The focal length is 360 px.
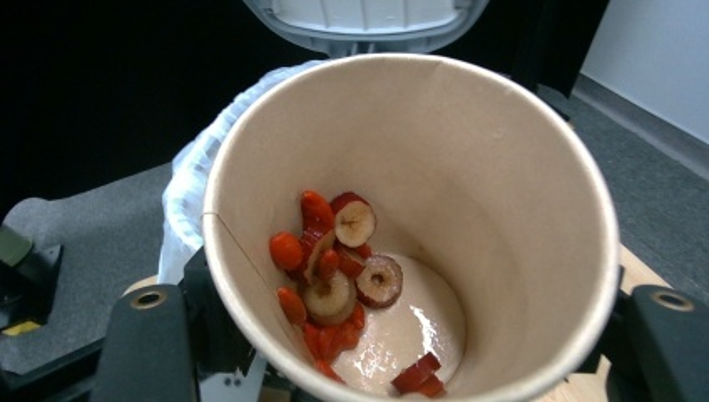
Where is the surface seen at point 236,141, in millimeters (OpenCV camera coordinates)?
(-26, -13, 80)

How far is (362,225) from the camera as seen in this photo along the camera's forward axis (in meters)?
0.143

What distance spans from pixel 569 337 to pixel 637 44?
1.729 m

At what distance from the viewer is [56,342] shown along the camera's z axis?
3.687 feet

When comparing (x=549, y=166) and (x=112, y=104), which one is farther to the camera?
(x=112, y=104)

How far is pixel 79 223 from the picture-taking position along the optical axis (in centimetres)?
147.0

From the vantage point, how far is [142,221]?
1.433 meters

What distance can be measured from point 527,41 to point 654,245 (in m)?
0.806

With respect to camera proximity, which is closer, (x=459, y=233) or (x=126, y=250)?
(x=459, y=233)

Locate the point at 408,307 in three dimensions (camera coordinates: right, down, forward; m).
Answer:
(0.023, 0.045, 0.153)

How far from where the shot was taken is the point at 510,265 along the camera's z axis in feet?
0.348

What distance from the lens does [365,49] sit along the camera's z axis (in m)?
0.303

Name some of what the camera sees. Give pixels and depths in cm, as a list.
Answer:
- cup [500, 168]: 10.3 cm

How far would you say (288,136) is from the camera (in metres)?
0.097

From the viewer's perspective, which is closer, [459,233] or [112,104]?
[459,233]

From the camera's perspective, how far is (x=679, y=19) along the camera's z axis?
3.872ft

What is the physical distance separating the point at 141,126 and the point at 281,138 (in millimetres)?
1393

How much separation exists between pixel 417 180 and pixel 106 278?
1.463 meters
